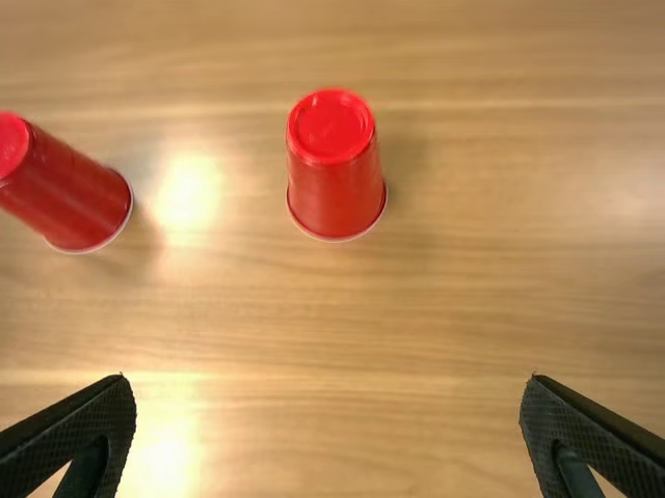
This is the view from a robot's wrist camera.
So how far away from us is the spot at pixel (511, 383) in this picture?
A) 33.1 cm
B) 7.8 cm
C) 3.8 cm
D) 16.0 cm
A
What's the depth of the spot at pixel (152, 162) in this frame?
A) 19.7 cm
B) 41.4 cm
B
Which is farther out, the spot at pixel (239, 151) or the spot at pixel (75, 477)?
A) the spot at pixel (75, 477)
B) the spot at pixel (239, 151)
B
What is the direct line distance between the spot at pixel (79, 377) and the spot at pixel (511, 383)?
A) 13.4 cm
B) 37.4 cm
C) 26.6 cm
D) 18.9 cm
B
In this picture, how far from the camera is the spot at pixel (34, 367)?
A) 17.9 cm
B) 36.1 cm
B
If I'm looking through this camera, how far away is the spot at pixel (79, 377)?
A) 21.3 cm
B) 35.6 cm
B
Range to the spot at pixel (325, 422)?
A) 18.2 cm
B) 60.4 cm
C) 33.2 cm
C
